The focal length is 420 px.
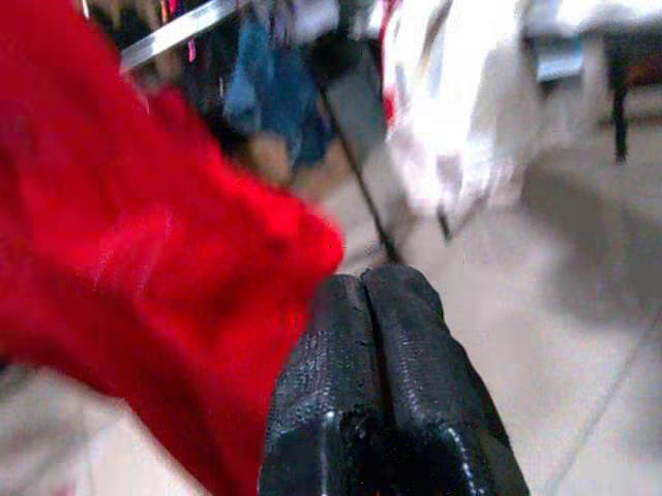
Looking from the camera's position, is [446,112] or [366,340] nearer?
[366,340]

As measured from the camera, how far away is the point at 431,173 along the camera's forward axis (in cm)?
41.0

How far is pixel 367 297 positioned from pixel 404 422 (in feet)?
0.097

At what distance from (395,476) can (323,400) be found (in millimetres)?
14

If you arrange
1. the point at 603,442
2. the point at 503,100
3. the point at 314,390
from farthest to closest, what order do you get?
the point at 603,442 > the point at 503,100 > the point at 314,390

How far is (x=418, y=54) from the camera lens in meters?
0.371

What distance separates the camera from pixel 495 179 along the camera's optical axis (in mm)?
324

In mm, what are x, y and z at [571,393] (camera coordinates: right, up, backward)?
(454, -278, -757)

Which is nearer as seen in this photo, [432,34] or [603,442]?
[432,34]

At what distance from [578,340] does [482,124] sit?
703mm

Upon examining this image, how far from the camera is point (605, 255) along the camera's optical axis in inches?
36.57

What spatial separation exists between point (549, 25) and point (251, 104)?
2.382 ft

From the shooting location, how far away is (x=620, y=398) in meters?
0.715

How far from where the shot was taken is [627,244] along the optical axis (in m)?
0.925

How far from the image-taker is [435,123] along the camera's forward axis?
38.4cm

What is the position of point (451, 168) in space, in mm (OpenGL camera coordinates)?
(118, 71, -393)

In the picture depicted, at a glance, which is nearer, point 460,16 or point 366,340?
point 366,340

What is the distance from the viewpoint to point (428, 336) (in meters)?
0.067

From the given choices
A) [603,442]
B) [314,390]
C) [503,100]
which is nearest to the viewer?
[314,390]

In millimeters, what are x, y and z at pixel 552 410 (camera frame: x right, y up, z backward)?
(412, -306, -746)

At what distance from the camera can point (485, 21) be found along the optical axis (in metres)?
0.316

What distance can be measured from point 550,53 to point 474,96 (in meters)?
0.059

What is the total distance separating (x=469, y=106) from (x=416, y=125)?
8.7cm
